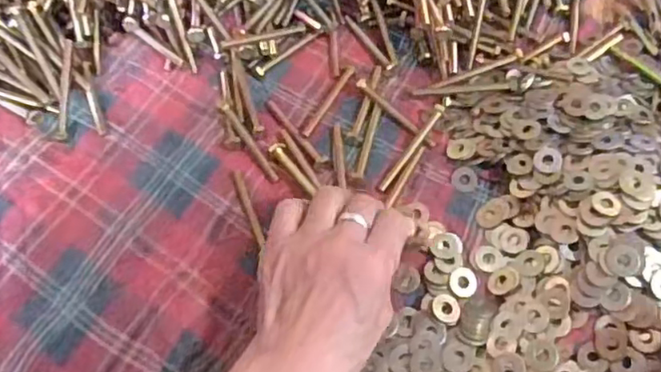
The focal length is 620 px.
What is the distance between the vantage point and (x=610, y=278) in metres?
0.371

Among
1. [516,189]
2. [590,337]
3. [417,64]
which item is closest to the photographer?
[590,337]

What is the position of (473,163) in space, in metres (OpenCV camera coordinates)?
(0.110, -0.018, 0.462)

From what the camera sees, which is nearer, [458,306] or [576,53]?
[458,306]

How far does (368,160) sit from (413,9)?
148 mm

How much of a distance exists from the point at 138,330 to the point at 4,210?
157 millimetres

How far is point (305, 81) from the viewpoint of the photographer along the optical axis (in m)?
0.540

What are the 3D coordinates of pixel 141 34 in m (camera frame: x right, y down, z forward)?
(-0.167, -0.138, 0.578)

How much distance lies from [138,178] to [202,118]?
0.071 metres

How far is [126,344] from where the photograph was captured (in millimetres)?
421

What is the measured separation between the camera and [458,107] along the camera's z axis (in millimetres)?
494

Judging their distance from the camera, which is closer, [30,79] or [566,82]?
[566,82]

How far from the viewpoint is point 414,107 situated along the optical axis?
1.644ft

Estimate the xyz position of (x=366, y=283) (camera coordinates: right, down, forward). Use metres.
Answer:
(0.022, 0.054, 0.350)

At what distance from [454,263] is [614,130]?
5.92 inches

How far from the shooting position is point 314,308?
35.1 cm

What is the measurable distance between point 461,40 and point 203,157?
235 millimetres

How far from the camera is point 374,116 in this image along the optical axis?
0.499 meters

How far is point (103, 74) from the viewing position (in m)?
0.561

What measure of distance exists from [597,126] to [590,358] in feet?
0.540

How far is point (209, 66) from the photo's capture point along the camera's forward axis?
55.6 cm

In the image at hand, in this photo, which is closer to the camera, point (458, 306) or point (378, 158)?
point (458, 306)

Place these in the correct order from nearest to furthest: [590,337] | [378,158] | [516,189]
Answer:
1. [590,337]
2. [516,189]
3. [378,158]
